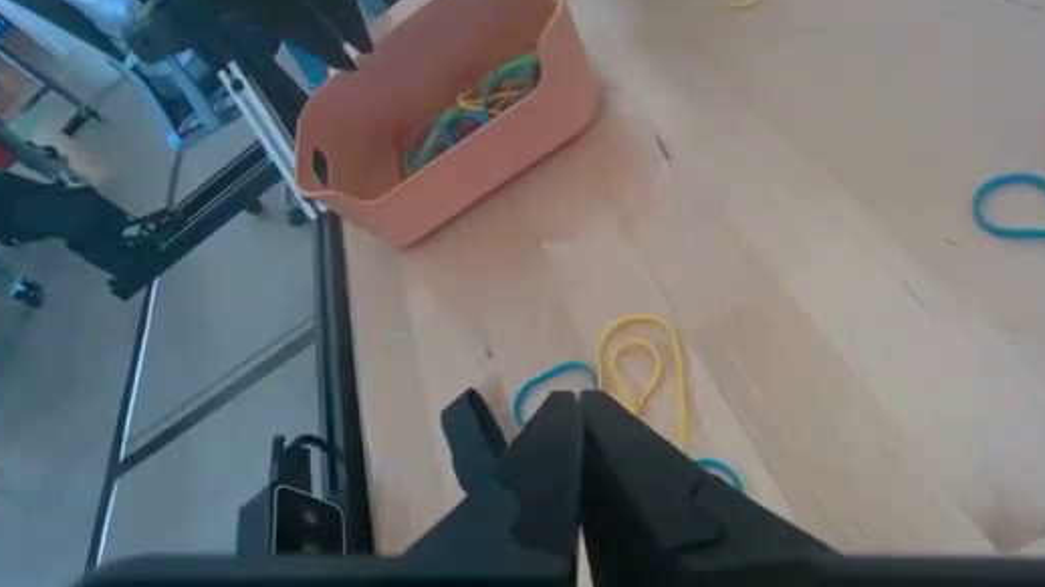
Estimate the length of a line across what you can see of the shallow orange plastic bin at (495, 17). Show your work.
Actual span ≈ 18.4 cm
Opposite edges: (317, 199), (572, 17)
Span in the image = √((572 − 317)² + (199 − 17)²) = 313 px
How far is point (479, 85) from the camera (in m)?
0.46
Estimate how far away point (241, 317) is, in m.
2.35
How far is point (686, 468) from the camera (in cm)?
7.5
